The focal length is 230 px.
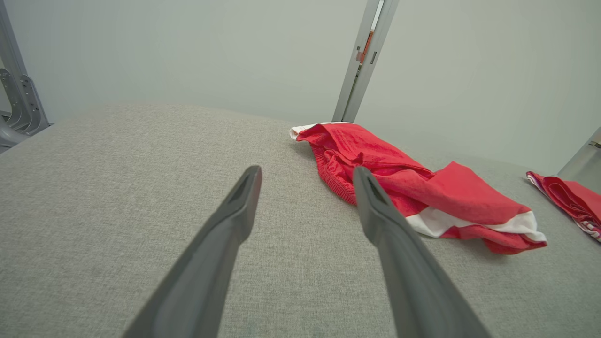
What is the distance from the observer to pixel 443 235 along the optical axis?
0.842 ft

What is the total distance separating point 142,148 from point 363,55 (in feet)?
2.032

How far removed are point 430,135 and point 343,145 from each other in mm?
665

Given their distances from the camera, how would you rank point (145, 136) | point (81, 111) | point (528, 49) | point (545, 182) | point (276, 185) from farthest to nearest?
point (528, 49) > point (545, 182) > point (81, 111) > point (145, 136) > point (276, 185)

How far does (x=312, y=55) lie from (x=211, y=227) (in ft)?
2.212

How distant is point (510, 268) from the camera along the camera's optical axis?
244mm

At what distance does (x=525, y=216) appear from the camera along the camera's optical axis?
22.7 cm

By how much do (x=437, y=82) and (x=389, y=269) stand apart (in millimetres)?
810

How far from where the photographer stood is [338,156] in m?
0.294

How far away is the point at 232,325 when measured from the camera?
0.156m

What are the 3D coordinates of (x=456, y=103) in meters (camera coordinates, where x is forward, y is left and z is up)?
(0.753, -0.520, 0.189)

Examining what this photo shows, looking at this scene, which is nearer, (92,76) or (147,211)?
(147,211)

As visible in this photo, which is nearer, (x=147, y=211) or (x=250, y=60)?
(x=147, y=211)

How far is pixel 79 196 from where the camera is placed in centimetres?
21.1

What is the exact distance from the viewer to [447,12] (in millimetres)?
606

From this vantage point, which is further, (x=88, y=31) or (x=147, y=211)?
(x=88, y=31)

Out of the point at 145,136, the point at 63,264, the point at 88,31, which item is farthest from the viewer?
the point at 88,31

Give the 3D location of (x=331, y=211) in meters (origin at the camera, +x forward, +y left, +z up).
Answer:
(0.257, -0.035, -0.057)

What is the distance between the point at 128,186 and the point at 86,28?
0.677m

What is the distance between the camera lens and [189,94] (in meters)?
0.712

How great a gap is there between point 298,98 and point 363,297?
2.055ft

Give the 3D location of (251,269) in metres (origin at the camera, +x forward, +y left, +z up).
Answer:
(0.188, 0.041, -0.090)

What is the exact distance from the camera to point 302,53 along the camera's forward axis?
2.151 feet
